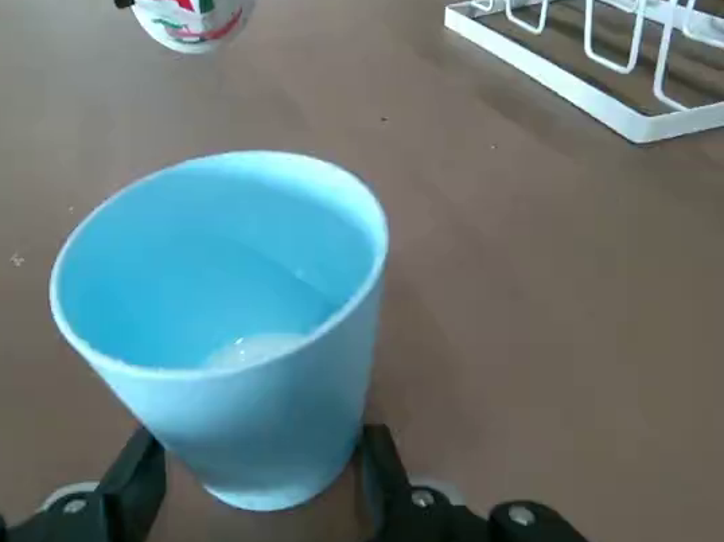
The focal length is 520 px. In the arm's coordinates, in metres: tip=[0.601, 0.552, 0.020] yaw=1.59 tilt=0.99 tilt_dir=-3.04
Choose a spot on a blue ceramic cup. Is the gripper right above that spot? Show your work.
Blue ceramic cup: at (222, 319)
Spot straight below the gripper: (273, 463)
Gap right in the picture ≈ -0.013 m
Gap up in the picture ≈ 0.034 m
Picture right, in the arm's axes = (cos(yaw), sin(yaw)) = (cos(1.59), sin(1.59)) = (-0.019, 1.000)
Picture up, in the arm's axes = (-sin(yaw), cos(yaw)) = (-1.000, -0.019)
Move = gap right * picture right + gap up * picture up = -0.013 * (-0.019, 1.000) + 0.034 * (-1.000, -0.019) = (-0.034, -0.014) m
Target = tip + move = (0.601, 0.552) + (-0.034, -0.014) = (0.567, 0.538) m
Distance to move = sqrt((-0.034)^2 + (-0.014)^2) = 0.037 m
Lined up (within 0.02 m)? 0.037 >= 0.02, so no
